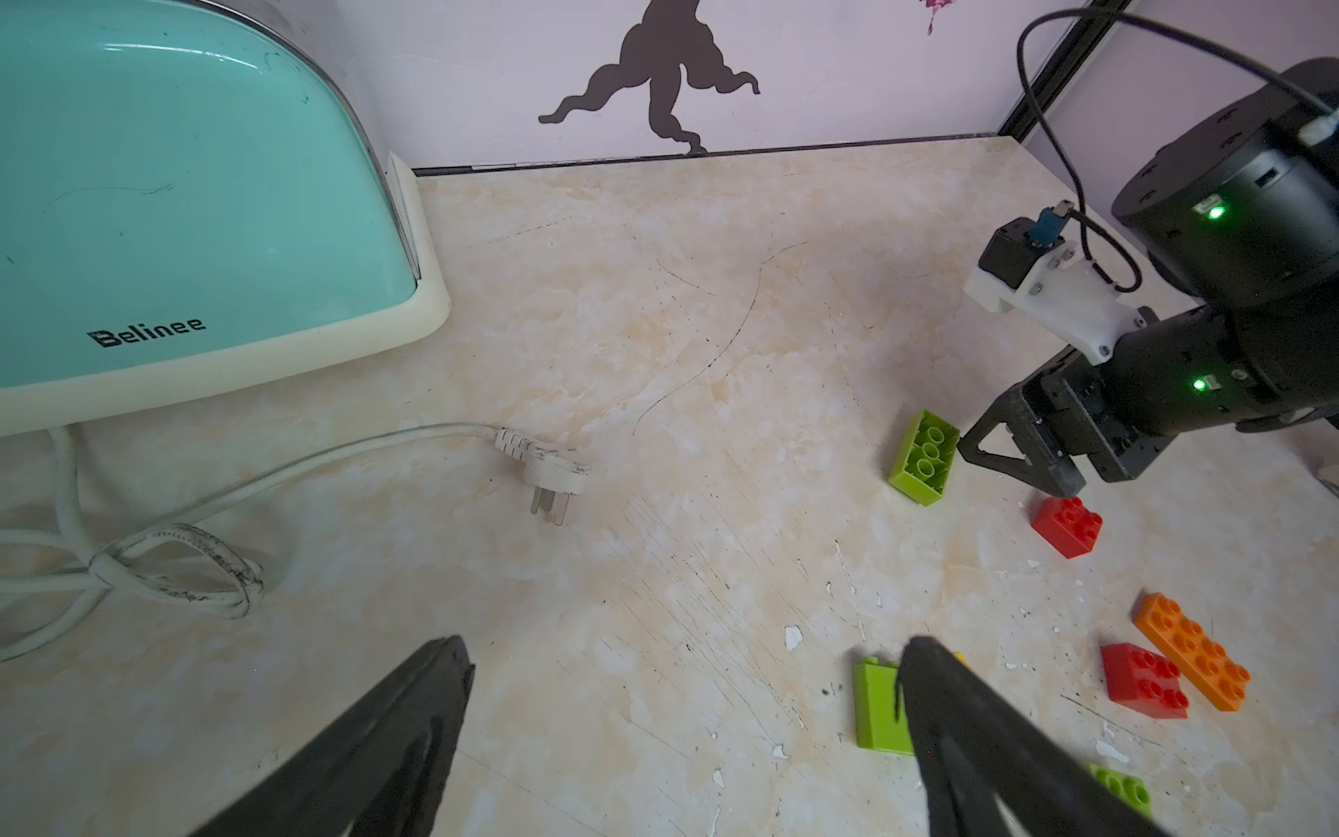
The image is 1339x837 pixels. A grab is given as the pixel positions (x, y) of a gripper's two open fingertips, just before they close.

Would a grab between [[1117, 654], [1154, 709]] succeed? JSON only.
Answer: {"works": false, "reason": "too_narrow"}

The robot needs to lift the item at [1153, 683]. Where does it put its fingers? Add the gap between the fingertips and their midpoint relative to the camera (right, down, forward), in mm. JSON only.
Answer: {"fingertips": [[1105, 631], [1169, 735]], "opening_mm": 57, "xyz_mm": [300, 171, 303]}

